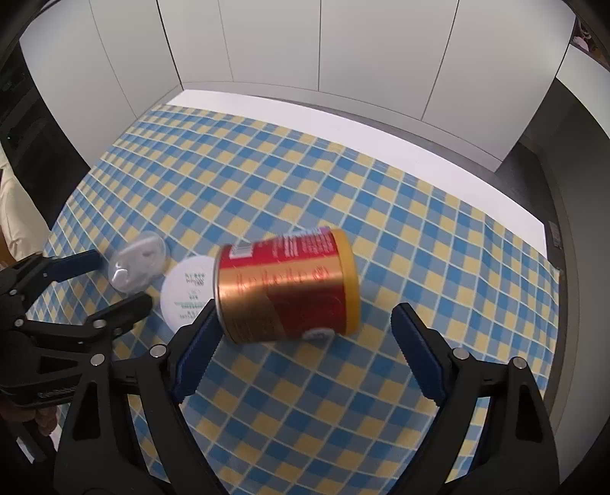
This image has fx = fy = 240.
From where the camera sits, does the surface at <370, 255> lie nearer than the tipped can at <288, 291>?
no
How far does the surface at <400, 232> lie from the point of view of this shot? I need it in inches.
6.6
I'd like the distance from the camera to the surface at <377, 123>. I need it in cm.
93.2
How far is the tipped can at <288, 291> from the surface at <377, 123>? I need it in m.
1.055
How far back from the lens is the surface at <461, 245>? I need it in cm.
16.2
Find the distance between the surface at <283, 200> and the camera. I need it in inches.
7.1
